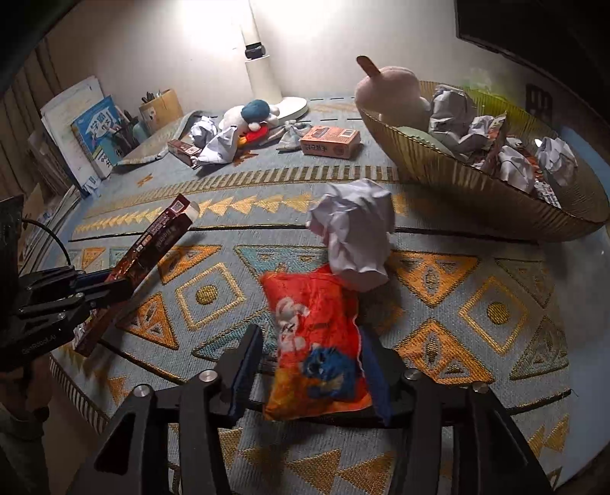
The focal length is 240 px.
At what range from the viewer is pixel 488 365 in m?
0.10

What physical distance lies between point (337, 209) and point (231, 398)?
3.78 inches

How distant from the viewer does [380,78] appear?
12.2 centimetres

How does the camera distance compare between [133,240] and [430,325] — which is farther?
[133,240]

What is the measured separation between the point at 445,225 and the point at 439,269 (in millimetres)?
44

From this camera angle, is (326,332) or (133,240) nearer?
(326,332)

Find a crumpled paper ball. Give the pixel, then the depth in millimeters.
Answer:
[355, 232], 111 millimeters

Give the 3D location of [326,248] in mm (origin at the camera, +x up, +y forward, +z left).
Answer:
(15, 164, -13)

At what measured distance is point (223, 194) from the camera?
0.744ft

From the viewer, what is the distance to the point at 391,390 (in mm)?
69

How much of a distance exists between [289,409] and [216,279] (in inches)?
4.32

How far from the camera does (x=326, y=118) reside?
0.31m

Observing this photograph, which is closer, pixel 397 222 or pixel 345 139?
pixel 397 222

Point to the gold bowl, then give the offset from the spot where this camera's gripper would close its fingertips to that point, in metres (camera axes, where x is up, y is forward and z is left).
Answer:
[477, 198], offset (0.077, -0.027, -0.094)

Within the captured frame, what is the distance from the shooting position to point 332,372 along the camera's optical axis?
96 mm

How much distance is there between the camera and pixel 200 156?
0.872 ft

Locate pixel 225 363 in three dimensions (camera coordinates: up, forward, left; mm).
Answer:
(-37, 84, 32)

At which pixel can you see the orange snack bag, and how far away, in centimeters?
[317,343], 10.1 centimeters

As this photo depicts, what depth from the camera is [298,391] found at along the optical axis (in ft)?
0.30

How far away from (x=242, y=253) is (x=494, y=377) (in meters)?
0.19
